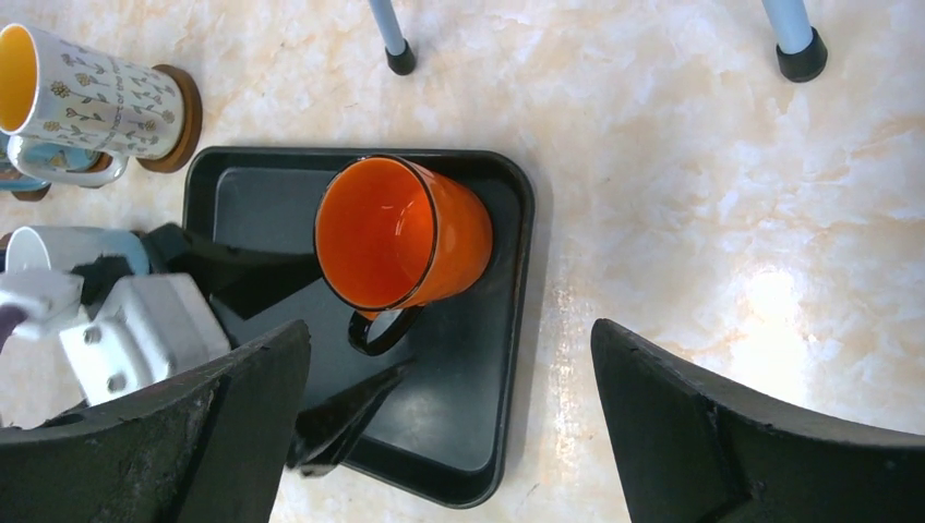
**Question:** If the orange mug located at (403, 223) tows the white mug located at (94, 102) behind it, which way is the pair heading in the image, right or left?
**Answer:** right

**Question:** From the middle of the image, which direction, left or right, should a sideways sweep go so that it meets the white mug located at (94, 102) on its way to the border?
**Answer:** left

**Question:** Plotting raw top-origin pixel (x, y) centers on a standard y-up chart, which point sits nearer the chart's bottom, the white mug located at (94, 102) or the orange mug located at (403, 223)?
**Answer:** the white mug

